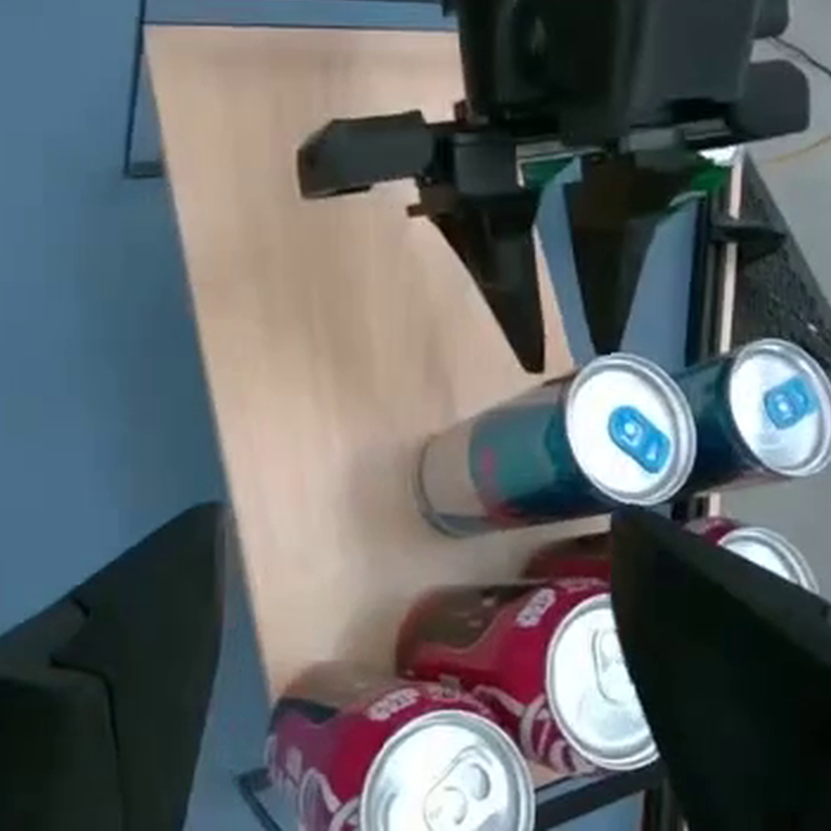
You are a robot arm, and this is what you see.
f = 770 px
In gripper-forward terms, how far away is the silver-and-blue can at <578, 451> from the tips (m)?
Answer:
I'd say 0.136 m.
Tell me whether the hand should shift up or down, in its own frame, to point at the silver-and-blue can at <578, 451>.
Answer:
You'd move down.
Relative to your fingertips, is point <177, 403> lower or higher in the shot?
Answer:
Point <177, 403> is higher in the shot.
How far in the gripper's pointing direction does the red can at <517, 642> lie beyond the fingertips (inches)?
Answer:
4.4 in forward.
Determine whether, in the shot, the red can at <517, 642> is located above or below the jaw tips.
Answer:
In the shot, the red can at <517, 642> is below the jaw tips.
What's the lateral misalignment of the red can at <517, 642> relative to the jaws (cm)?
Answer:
Estimate: 4.3 cm to the right.
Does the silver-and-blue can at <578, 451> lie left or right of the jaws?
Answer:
Right!
